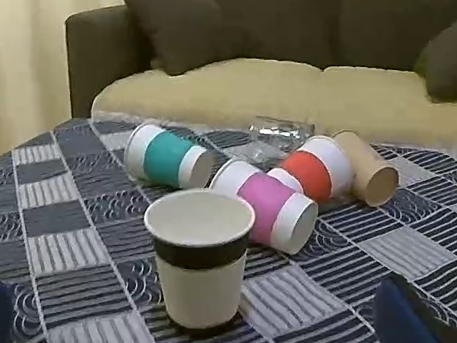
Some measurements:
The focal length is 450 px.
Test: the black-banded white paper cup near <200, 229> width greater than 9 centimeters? No.
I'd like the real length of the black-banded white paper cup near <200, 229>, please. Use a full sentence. The physical length of the black-banded white paper cup near <200, 229> comes to roughly 10.1 centimeters.
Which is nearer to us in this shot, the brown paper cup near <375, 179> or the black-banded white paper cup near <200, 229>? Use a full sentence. The nearer to the camera, of the brown paper cup near <375, 179> and the black-banded white paper cup near <200, 229>, is the black-banded white paper cup.
